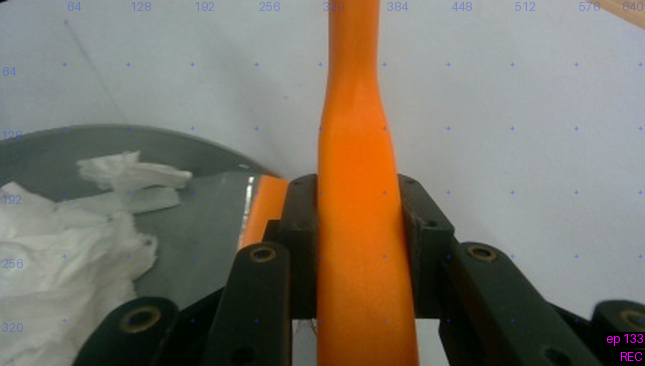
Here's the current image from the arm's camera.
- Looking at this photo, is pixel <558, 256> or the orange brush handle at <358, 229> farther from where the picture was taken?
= pixel <558, 256>
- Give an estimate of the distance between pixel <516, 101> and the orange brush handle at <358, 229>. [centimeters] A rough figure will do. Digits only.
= 16
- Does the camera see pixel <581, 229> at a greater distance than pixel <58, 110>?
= no
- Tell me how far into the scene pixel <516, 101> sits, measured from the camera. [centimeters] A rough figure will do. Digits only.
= 19
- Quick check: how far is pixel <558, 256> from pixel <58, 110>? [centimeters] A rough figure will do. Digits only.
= 27
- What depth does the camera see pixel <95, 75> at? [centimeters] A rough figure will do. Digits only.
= 20
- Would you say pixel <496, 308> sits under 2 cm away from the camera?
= no
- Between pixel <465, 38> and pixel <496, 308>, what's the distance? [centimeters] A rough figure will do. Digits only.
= 20
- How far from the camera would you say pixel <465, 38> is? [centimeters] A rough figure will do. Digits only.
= 21
